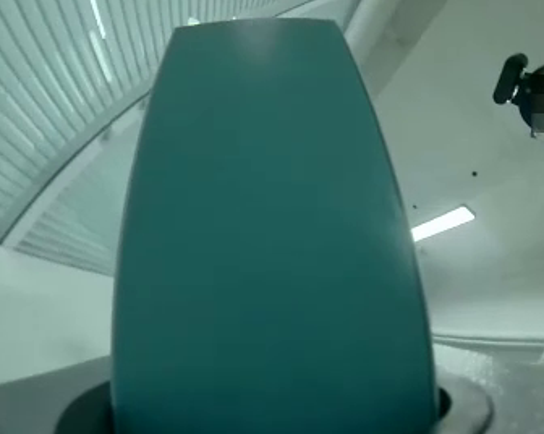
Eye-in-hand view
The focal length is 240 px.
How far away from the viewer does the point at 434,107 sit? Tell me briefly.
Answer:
Looks like 6.5 ft.
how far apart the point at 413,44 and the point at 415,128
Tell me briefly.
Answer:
Approximately 2.9 ft.
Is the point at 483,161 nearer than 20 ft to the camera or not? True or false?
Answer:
true
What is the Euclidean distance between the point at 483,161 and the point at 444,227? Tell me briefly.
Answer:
About 2.6 ft, straight-line.
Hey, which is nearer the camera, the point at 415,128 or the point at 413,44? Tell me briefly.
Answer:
Going with the point at 413,44.
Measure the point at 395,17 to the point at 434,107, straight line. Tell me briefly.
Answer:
Straight line: 3.0 ft.
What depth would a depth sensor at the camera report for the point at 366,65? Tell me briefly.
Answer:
Approximately 7.0 ft.
